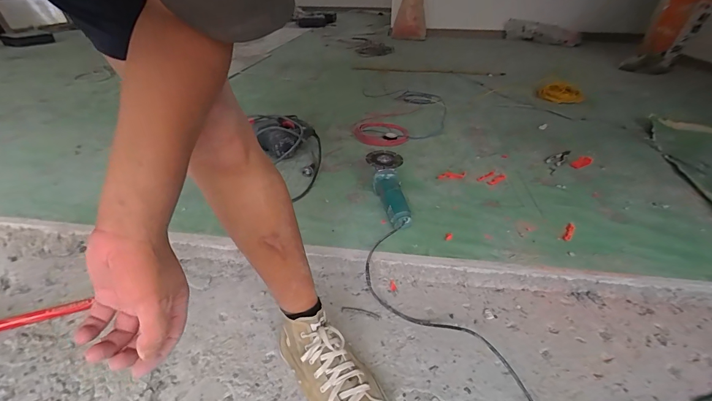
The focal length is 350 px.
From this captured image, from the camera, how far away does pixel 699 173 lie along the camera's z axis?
103.4cm

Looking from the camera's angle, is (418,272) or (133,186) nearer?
(133,186)

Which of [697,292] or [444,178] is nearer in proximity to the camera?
[697,292]

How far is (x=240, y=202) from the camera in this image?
1.510 feet

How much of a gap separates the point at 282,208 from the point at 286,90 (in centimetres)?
169.5

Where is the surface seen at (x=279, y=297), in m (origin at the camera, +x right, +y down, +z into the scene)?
(-0.121, 0.154, 0.550)

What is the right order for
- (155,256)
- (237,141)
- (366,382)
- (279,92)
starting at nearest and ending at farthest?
1. (155,256)
2. (237,141)
3. (366,382)
4. (279,92)

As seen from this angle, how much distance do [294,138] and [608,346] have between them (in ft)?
3.273

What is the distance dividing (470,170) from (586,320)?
563 millimetres

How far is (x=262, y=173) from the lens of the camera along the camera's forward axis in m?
0.467

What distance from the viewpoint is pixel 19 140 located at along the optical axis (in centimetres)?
140.4

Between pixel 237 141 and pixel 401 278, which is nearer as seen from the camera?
pixel 237 141

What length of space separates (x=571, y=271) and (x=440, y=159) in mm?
606

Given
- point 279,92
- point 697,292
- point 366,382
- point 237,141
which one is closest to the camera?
point 237,141

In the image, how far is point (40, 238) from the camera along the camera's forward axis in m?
0.907

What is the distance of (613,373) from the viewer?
0.602m

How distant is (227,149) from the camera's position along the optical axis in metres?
0.419

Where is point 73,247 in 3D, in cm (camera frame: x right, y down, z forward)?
(-72.4, 12.0, 89.6)

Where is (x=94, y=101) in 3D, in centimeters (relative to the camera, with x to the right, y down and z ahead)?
(-124.6, -47.1, 166.2)

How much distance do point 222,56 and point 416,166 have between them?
0.914m

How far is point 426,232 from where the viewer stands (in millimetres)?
879

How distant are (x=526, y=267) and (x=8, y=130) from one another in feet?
6.505

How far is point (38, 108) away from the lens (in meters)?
1.599
